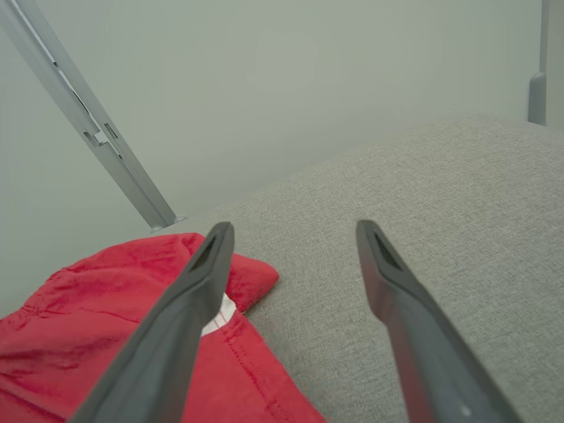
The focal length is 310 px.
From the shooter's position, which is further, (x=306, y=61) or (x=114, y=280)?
(x=306, y=61)

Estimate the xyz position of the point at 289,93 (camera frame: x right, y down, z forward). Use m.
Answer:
(0.017, -0.256, 0.661)

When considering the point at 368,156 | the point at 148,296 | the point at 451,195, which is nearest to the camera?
the point at 148,296

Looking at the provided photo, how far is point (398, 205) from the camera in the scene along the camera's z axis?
0.965 ft

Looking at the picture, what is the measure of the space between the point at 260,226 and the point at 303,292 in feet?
0.394

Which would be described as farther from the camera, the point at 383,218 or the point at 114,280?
the point at 383,218

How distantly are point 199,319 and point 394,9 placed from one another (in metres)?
0.730

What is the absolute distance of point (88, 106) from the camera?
62.2 centimetres

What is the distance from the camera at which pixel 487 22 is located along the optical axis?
63.9 centimetres

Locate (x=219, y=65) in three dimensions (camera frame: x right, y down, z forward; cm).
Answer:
(-12.8, -29.7, 61.5)

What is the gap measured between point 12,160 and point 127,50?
360mm

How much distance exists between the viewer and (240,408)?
164 millimetres

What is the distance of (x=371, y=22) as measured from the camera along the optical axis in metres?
0.612

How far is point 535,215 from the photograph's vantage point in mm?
230

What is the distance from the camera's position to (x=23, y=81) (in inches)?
22.94

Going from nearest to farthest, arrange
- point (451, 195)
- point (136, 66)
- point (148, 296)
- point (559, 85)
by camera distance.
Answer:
1. point (148, 296)
2. point (451, 195)
3. point (136, 66)
4. point (559, 85)

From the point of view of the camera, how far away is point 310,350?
206mm

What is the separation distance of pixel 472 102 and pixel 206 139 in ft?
2.098

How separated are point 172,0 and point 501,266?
0.653 meters

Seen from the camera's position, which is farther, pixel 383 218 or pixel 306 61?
pixel 306 61

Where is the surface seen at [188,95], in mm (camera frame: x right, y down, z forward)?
(-195, -243, 636)

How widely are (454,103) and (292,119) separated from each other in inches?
15.48

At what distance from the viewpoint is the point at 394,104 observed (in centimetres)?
70.3
